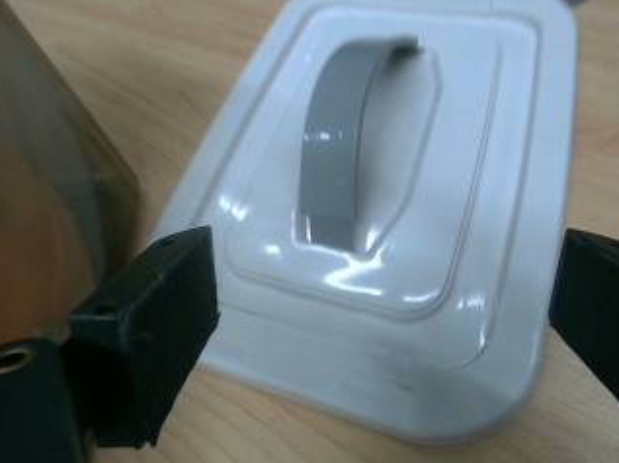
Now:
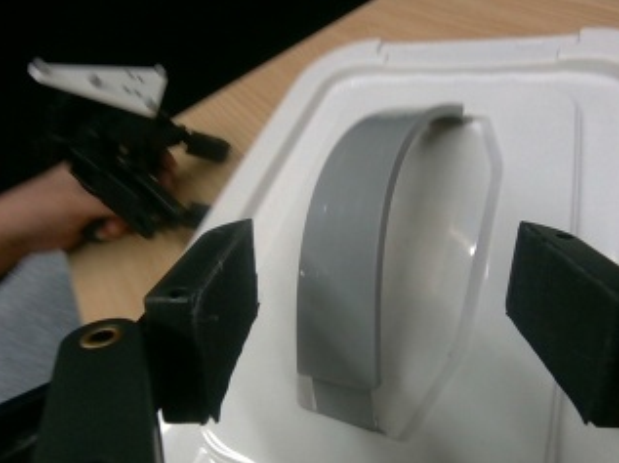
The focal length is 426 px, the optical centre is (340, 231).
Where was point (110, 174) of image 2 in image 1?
out of view
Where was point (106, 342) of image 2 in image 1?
on the gripper
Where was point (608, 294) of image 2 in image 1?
on the gripper
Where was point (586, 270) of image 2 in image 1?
on the gripper
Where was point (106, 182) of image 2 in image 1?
out of view
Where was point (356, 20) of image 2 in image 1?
out of view
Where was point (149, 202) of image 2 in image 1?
out of view
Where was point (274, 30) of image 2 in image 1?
out of view
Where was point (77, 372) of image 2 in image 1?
on the gripper
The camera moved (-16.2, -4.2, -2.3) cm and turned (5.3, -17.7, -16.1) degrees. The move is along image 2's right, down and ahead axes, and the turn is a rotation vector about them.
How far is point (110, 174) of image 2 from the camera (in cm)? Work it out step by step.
Match in image 1: out of view, so can't triangulate
Depth ~ 30.8 cm
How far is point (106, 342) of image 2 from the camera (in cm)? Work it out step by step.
Match in image 1: it moves with the camera, so can't triangulate
Depth ~ 6.7 cm
